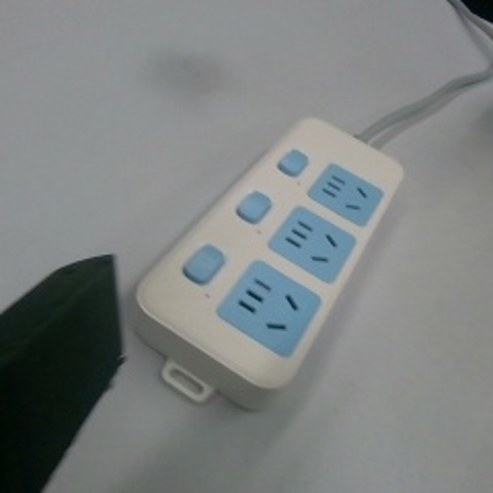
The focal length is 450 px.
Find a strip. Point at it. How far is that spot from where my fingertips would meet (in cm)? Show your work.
Where the fingertips would meet: at (309, 276), depth ≈ 11.4 cm
Strip: at (274, 263), depth ≈ 19.9 cm
Forward = object depth - fingertip depth = 19.9 - 11.4 = 8.5 cm
Right of the fingertips ≈ -0.8 cm
Down from the fingertips ≈ 0.0 cm
Straight-line distance = sqrt(forward^2 + right^2 + down^2) = sqrt(8.5^2 + (-0.8)^2 + 0.0^2) = 8.5 cm
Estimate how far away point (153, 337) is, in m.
0.182
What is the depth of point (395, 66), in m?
0.396
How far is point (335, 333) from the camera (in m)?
0.219
